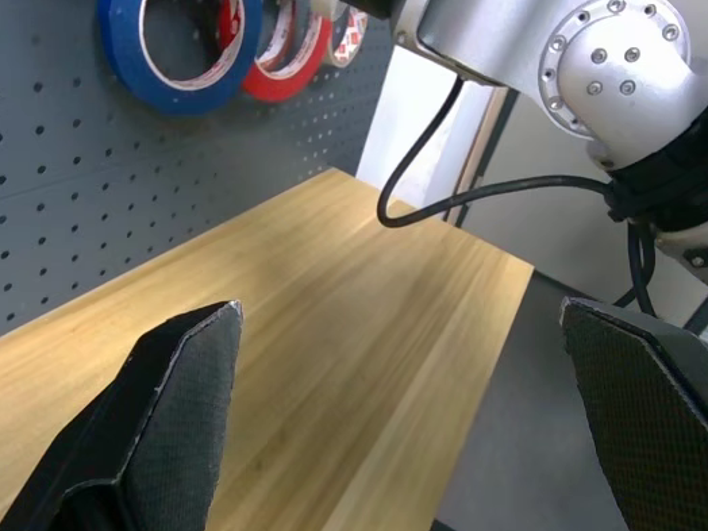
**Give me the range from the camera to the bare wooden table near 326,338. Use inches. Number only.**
16.9

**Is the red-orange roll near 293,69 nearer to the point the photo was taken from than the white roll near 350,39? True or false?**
true

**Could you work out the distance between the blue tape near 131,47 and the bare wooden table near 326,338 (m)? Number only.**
0.247

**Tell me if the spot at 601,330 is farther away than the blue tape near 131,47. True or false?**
false

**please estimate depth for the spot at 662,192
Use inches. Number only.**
8.8

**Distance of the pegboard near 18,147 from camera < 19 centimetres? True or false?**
false

